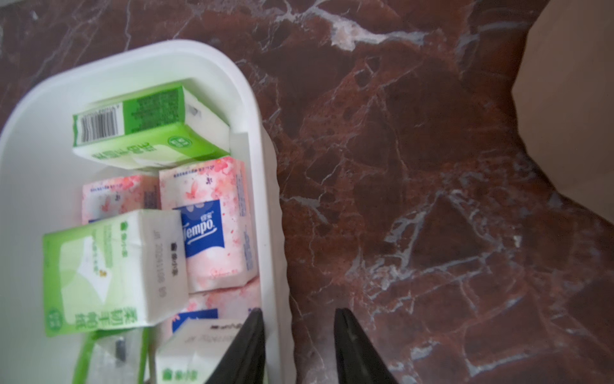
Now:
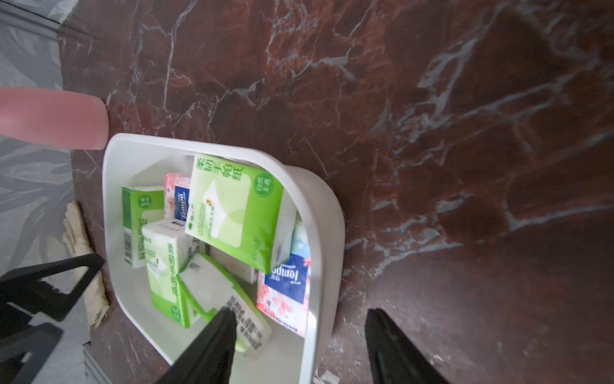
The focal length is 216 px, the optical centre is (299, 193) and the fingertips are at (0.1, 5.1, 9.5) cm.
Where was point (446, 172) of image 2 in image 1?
[416, 321]
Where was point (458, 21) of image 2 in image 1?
[411, 196]
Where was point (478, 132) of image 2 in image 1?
[436, 288]
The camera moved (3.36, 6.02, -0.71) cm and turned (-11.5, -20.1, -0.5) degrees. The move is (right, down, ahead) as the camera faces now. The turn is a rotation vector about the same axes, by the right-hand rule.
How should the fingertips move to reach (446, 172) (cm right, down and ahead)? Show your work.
In image 1: (416, 321)
Lens distortion: small
Corrected for the turn = (416, 321) rotated by (11.5, 20.1, 0.5) degrees = (519, 297)
Shift in y = 297 - 172 = 125 px
Pixels from centre = 297 - 193 = 104 px
Depth = (focal length × move down - pixels from centre × move ahead) / shift = (216 × 6.02 - 104 × (-0.71)) / 125 = (1300.32 - (-73.84)) / 125 = 1374.16 / 125 = 11.0 cm
Right of the camera = (x - centre x) × depth / focal length = (446 - 299) × 11.0 / 216 = 7.5 cm
Down from the camera = (y - centre y) × depth / focal length = (172 - 193) × 11.0 / 216 = -1.1 cm
Offset = (right, down, depth) - fingertips = (7.5, -1.1, 11.0) - (0.1, 5.1, 9.5) = (7.4, -6.2, 1.5) cm
Between the fingers? no
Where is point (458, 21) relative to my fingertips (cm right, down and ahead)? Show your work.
In image 1: (411, 196)
Lens distortion: small, but non-square pixels can throw off triangulation
Depth ≈ 11.1 cm
Right of the camera ≈ 8.2 cm
Down from the camera ≈ -8.2 cm
Offset = (right, down, depth) - fingertips = (8.2, -8.2, 11.1) - (0.1, 5.1, 9.5) = (8.1, -13.3, 1.6) cm
Between the fingers? no
